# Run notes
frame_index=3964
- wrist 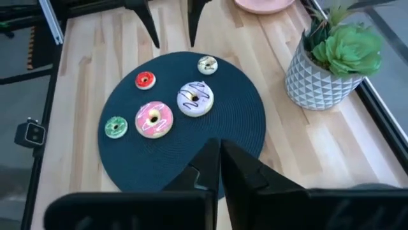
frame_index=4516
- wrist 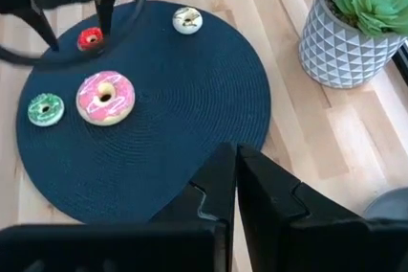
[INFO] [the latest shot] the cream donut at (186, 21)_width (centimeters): 4.9
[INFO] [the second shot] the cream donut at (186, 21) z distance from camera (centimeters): 51.4
